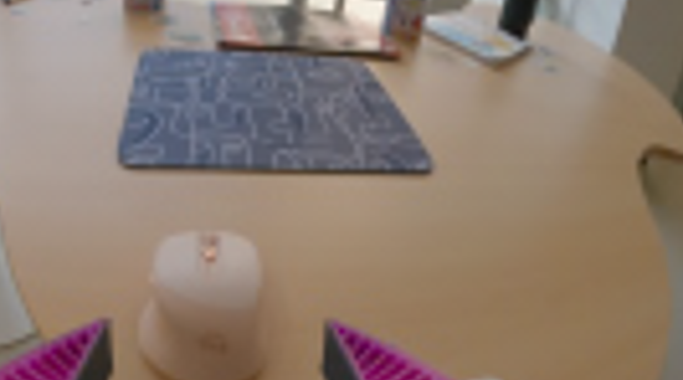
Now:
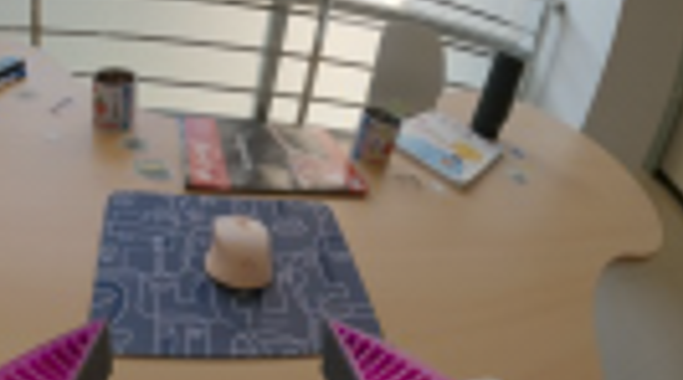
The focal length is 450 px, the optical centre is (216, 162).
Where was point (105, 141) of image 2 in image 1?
[136, 19]
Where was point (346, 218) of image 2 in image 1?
[382, 72]
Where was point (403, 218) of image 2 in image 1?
[439, 79]
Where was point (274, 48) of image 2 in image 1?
out of view
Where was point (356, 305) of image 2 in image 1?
[399, 136]
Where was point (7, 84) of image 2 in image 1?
out of view
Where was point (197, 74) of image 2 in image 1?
hidden
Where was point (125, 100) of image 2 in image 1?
out of view
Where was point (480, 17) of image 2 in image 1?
out of view
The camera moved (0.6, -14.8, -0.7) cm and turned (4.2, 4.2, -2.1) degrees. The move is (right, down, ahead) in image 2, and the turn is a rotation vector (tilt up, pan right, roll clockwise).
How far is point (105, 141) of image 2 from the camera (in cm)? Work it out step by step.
In image 1: (136, 19)
Lens distortion: too large to triangulate
Estimated depth ~ 69.2 cm
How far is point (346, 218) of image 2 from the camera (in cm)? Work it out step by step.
In image 1: (382, 72)
Lens distortion: too large to triangulate
Estimated depth ~ 60.8 cm
